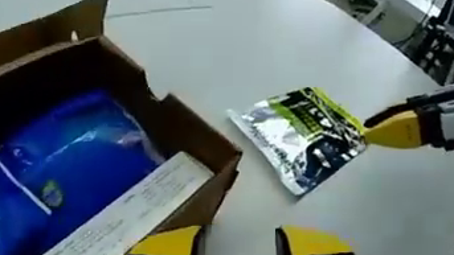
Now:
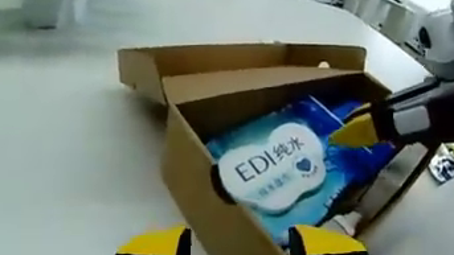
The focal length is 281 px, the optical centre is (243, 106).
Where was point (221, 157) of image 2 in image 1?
out of view
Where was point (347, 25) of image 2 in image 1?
out of view
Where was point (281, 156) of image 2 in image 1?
out of view
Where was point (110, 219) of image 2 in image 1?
out of view
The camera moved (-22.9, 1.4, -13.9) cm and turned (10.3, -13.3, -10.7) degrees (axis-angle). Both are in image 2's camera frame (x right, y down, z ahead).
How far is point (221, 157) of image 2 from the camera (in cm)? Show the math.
Match in image 1: out of view, so can't triangulate
Depth by eye ≈ 24.5 cm
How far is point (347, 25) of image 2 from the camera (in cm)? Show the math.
Match in image 1: out of view, so can't triangulate
Depth by eye ≈ 98.5 cm
